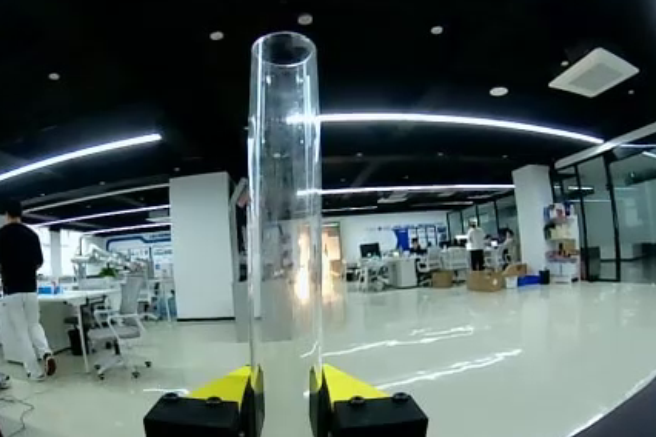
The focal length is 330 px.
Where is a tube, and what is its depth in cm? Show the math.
Location: (282, 131)
Endpoints: (253, 309), (321, 309)
Apparent span = 321 - 253 = 68 px
Actual span ~ 2.1 cm
Depth = focal length * actual span / apparent span = 330 * 2.1 / 68 = 10.2 cm
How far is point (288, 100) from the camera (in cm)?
10.2
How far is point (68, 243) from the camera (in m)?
5.221
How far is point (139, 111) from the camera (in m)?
2.866
